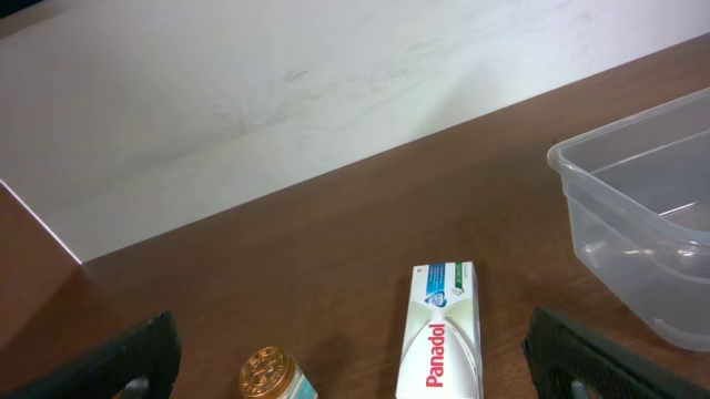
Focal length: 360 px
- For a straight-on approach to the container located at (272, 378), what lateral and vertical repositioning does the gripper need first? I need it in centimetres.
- I'd say 5.2 cm left and 13.0 cm down.
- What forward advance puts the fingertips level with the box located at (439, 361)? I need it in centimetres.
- 9.4 cm in the pointing direction.
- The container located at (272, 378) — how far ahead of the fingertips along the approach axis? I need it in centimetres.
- Close to 8.4 cm.
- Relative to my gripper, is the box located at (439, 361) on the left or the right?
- Easy: right.
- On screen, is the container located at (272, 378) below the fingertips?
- Yes.
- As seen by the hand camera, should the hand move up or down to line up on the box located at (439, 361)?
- Direction: down.
